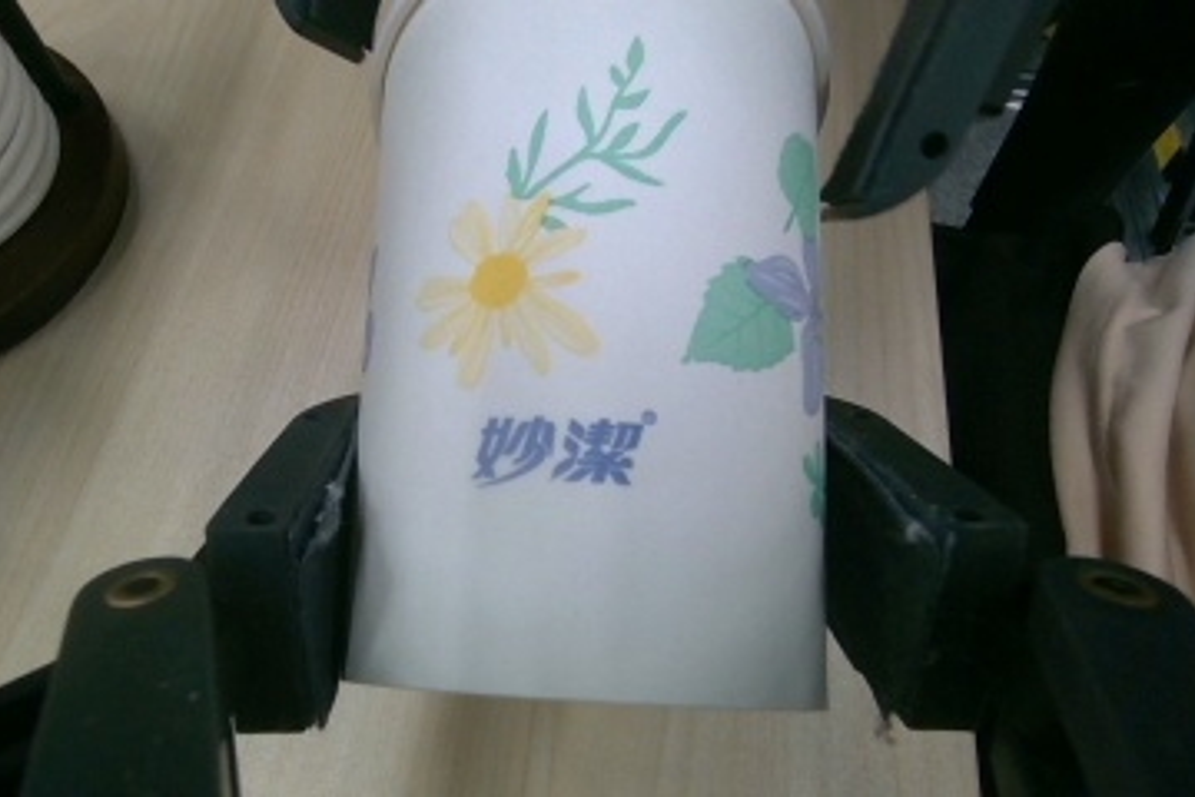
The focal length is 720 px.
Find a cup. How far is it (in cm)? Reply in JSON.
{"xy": [592, 410], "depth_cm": 6.0}
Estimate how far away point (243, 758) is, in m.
0.132
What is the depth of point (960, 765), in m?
0.140
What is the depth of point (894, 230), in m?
0.197
